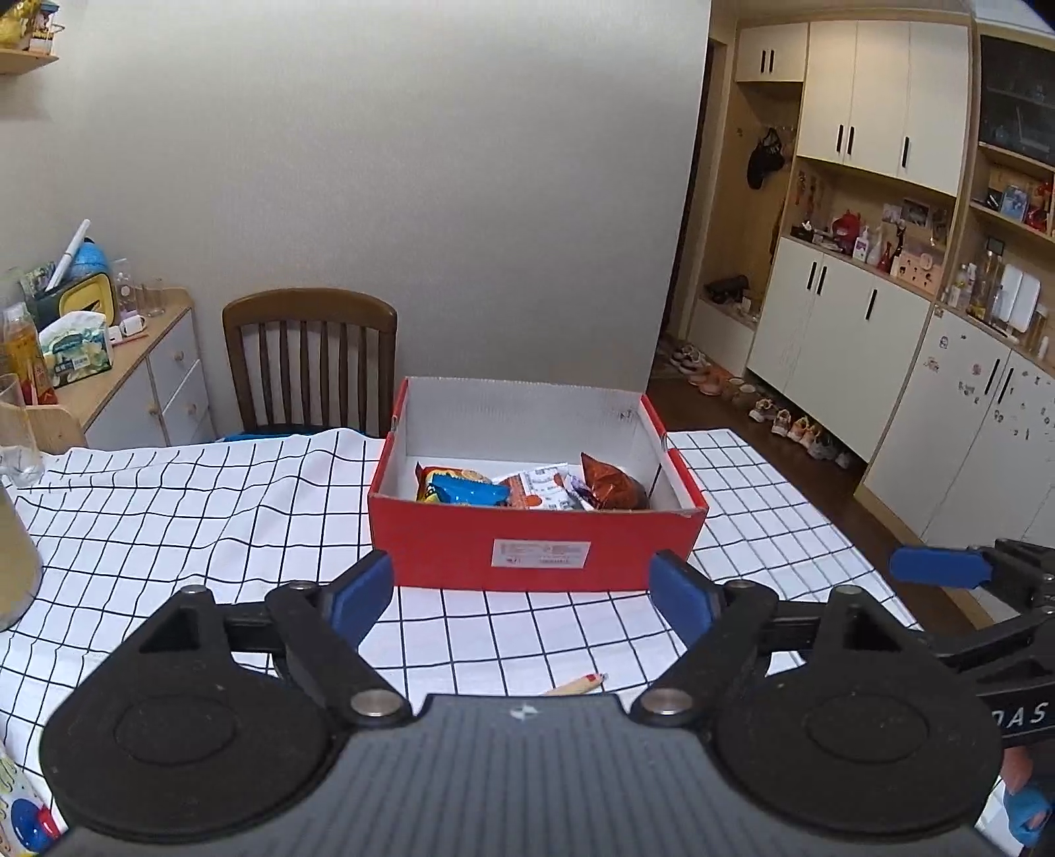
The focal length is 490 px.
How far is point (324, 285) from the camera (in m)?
1.09
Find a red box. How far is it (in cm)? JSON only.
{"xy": [500, 430], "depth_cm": 58.4}
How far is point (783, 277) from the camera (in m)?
2.26
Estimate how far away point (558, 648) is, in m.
0.39
